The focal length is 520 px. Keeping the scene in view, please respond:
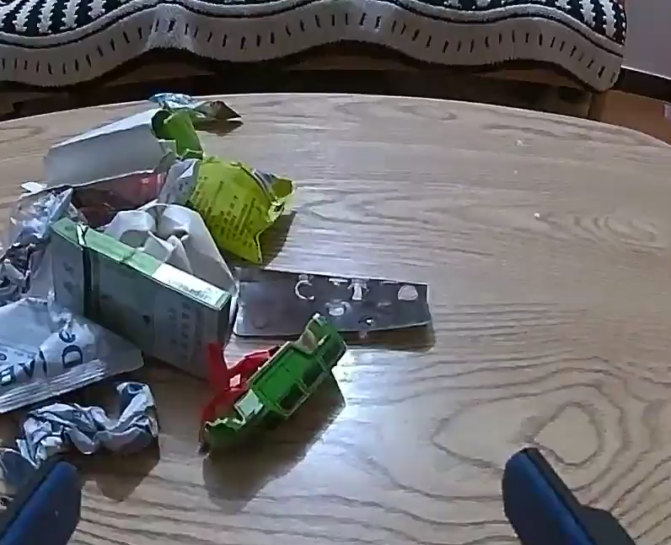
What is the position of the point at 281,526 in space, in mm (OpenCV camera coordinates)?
(-22, 108, 201)

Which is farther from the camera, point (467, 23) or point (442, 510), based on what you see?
point (467, 23)

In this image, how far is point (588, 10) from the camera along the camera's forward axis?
37.66 inches

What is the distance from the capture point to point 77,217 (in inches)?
11.53

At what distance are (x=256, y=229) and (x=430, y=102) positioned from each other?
28.7cm

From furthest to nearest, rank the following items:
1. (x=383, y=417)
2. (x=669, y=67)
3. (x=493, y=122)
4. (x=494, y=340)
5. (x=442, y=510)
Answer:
(x=669, y=67) > (x=493, y=122) > (x=494, y=340) > (x=383, y=417) > (x=442, y=510)

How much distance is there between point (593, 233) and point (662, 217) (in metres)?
0.10

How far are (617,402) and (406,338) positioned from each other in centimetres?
12.7

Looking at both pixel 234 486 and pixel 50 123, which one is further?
pixel 50 123

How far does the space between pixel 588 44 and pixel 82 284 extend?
1.15 meters

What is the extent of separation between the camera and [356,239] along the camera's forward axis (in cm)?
34.4

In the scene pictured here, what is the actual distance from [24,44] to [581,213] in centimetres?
111.6

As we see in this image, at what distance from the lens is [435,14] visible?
95.1 centimetres

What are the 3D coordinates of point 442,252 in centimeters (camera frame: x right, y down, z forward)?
(7.0, -1.4, 33.6)

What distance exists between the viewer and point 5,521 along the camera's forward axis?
0.07 m

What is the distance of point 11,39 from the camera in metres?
0.90

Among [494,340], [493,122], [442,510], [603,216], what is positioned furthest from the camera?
[493,122]

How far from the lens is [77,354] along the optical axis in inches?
8.67

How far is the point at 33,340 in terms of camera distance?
0.752ft

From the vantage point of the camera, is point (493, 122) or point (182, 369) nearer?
point (182, 369)

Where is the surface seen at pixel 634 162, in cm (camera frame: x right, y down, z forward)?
(30.6, -11.7, 45.6)

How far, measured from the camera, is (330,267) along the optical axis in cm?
32.2

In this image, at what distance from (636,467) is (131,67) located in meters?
1.10
